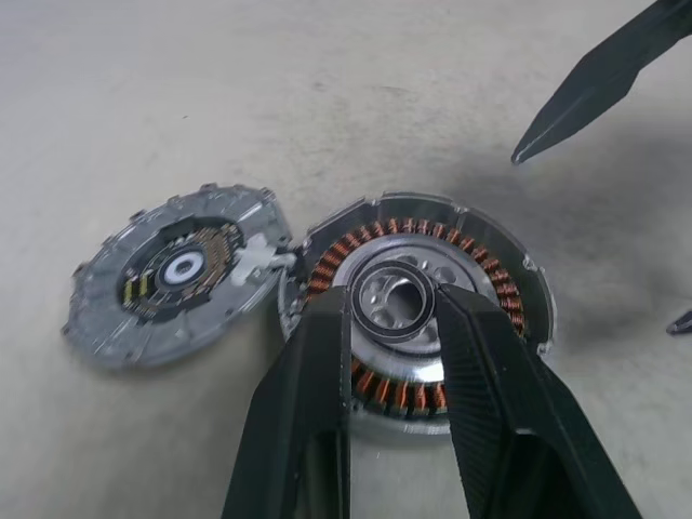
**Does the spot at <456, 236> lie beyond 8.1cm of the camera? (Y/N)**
Y

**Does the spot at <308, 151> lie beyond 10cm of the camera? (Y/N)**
Y

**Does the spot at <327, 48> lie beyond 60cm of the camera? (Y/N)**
N

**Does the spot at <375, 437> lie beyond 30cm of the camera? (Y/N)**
N

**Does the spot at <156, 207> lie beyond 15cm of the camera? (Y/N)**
Y

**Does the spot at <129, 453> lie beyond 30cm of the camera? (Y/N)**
N

